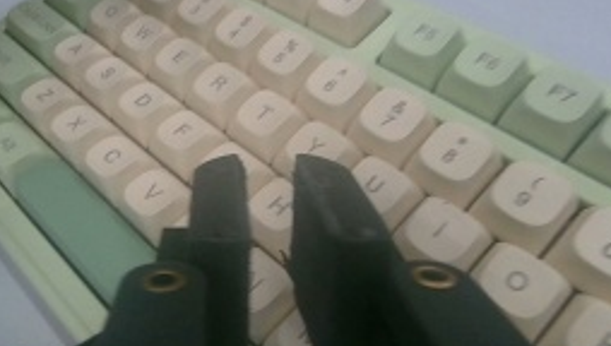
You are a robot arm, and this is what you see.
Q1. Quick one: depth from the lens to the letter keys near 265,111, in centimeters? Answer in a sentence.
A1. In this image, the depth of the letter keys near 265,111 is roughly 14.5cm.

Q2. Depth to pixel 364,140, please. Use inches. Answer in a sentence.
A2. The camera is separated from pixel 364,140 by 5.5in.

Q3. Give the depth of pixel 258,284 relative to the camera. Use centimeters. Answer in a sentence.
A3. The distance from the camera to pixel 258,284 is 11.8cm.

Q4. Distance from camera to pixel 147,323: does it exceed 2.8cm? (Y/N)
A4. Y.

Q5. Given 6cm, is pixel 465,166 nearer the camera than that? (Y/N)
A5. N.

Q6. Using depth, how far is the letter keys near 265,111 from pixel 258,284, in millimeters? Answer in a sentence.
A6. The straight-line distance between the letter keys near 265,111 and pixel 258,284 is 50mm.

